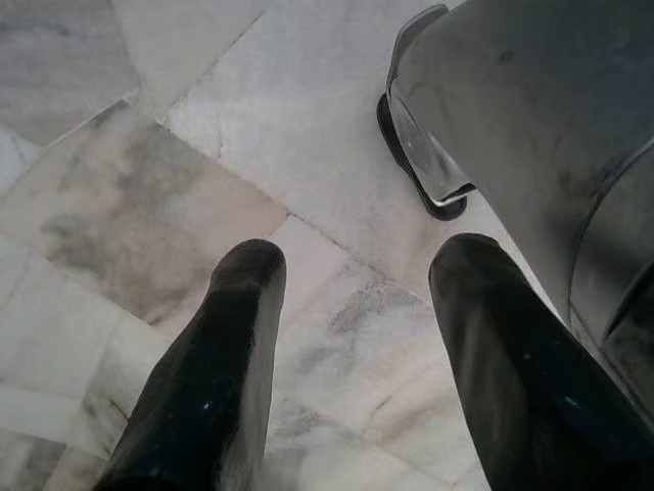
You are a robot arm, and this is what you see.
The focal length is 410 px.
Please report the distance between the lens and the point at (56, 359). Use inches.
27.4
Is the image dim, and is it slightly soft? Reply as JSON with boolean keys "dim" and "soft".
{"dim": true, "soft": true}
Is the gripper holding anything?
No, there is nothing between its fingers.
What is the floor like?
Pale, veined stone tiles
